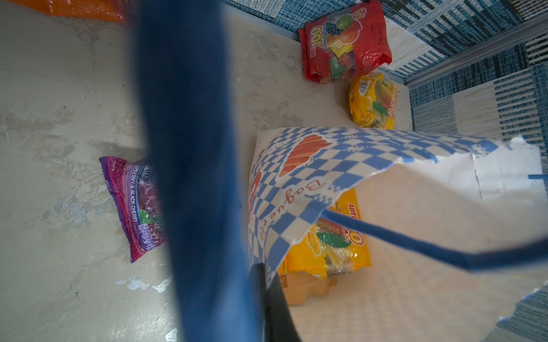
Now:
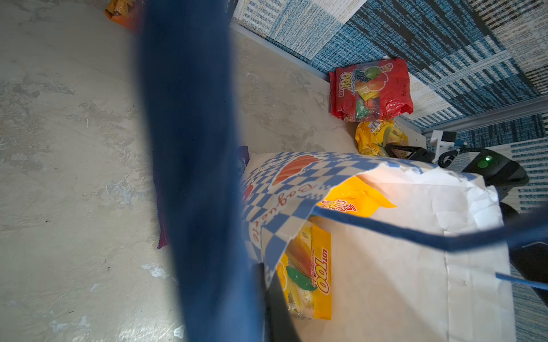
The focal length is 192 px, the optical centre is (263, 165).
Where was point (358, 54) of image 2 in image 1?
[326, 3]
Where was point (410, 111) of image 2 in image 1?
[389, 61]
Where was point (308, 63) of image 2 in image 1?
[273, 22]
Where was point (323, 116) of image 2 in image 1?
[297, 81]
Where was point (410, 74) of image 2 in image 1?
[386, 18]
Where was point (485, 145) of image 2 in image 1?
[468, 86]
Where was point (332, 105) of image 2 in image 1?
[305, 67]
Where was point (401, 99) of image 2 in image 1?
[377, 49]
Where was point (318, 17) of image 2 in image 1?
out of view
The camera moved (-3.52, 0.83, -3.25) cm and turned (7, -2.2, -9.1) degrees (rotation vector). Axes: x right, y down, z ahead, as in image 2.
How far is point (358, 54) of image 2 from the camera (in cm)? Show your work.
Match in image 1: (326, 3)
Lens distortion: small, but non-square pixels can throw off triangulation
Depth by eye ≈ 48.0 cm
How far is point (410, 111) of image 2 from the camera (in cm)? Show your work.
Match in image 1: (389, 61)
Lens distortion: small, but non-square pixels can throw off triangulation
Depth by eye ≈ 43.0 cm
